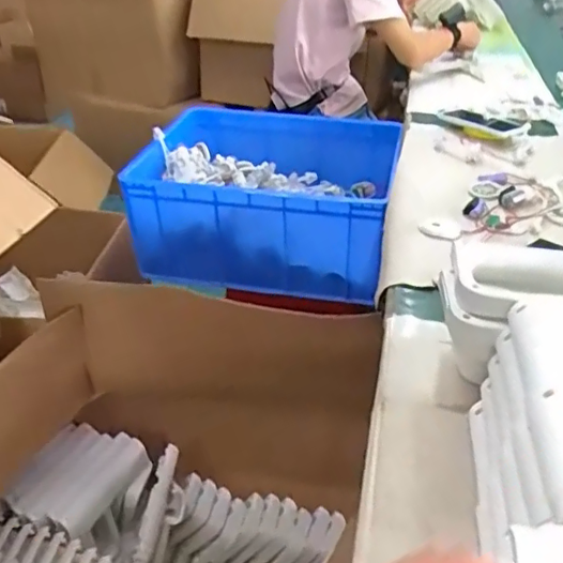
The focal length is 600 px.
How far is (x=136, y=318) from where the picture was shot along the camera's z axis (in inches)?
40.15

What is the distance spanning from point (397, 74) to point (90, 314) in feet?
5.798

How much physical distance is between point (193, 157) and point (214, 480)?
2.263 feet

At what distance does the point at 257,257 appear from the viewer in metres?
1.179

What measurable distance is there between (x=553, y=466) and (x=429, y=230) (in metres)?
0.542

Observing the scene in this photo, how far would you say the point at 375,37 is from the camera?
185.9cm

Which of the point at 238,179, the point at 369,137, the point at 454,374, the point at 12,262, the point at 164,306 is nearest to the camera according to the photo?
the point at 454,374

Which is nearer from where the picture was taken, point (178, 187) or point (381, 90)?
point (178, 187)

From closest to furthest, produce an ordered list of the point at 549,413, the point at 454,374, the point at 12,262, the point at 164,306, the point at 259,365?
1. the point at 549,413
2. the point at 454,374
3. the point at 164,306
4. the point at 259,365
5. the point at 12,262

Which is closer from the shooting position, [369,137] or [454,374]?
[454,374]

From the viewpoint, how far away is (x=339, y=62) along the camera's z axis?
4.821 feet

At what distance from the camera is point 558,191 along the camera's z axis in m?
0.960

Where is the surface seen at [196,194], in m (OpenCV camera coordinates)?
(-0.160, -0.164, 1.122)

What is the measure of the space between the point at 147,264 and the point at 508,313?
935 mm

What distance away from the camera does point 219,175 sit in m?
1.256

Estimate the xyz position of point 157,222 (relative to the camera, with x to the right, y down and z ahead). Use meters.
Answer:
(-0.250, -0.120, 1.206)

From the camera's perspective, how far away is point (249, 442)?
48.11 inches

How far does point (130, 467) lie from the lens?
1.113 meters

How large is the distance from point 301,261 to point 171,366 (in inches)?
12.49

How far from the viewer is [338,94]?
1578 mm

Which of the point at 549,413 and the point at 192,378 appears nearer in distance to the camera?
the point at 549,413

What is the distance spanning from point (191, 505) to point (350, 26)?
1127 mm

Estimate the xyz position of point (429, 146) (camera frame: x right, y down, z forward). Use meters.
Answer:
(0.276, -0.252, 1.108)
